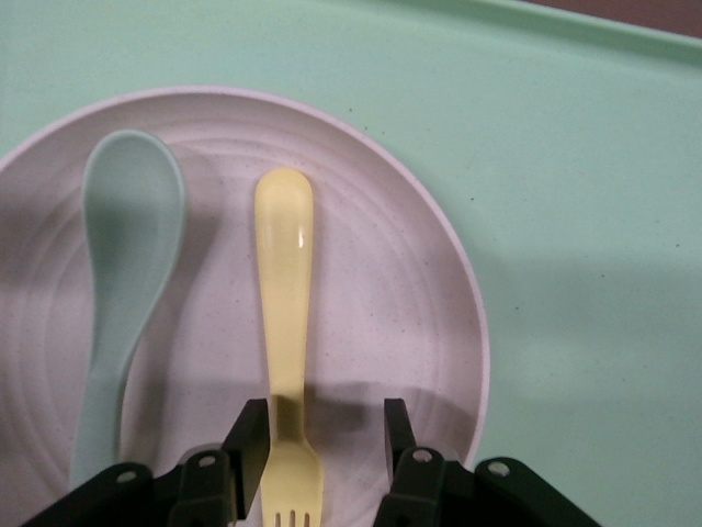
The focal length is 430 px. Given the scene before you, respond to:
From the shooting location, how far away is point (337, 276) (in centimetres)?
16.9

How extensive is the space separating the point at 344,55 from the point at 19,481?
0.670 feet

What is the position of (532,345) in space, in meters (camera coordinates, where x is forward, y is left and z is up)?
(0.178, -0.075, -0.034)

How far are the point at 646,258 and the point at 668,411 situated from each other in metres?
0.068

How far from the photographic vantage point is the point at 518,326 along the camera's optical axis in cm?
17.8

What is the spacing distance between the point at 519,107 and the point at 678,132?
6.9 centimetres

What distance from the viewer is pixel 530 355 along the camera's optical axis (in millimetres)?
179

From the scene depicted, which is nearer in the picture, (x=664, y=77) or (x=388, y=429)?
(x=388, y=429)

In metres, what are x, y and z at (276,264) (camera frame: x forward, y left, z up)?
(0.159, 0.029, 0.000)

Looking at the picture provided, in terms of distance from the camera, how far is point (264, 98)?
0.461 feet

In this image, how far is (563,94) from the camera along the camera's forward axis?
17.2cm

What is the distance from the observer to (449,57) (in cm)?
16.9

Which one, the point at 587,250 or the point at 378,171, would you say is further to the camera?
the point at 587,250

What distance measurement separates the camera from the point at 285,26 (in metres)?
0.165

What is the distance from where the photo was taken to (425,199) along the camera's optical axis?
146mm

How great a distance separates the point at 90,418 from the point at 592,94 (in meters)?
0.227

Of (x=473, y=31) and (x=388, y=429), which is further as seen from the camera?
(x=473, y=31)

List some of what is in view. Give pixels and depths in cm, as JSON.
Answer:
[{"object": "fork", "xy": [284, 284], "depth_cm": 16.0}, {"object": "plate", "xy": [383, 284], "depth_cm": 17.0}, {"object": "spoon", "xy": [126, 242], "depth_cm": 14.7}]
